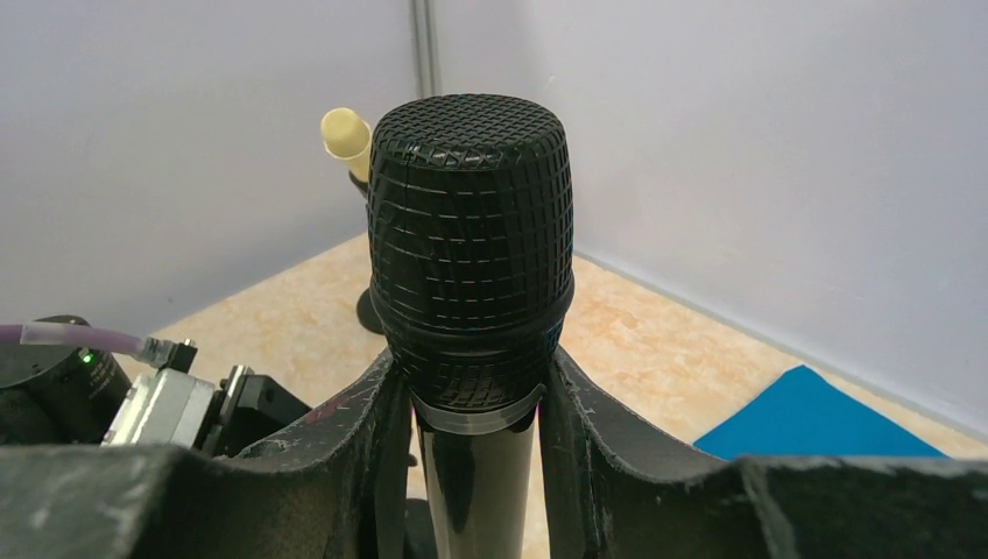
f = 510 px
**Question:** What is the length of the black microphone at its widest or tallest, whichever is longer?
(1) 3.3 cm
(2) 7.0 cm
**Answer:** 2

**Question:** Quick check: width of the black microphone?
(1) 0.4 cm
(2) 4.0 cm
(3) 1.9 cm
(4) 0.9 cm
**Answer:** 2

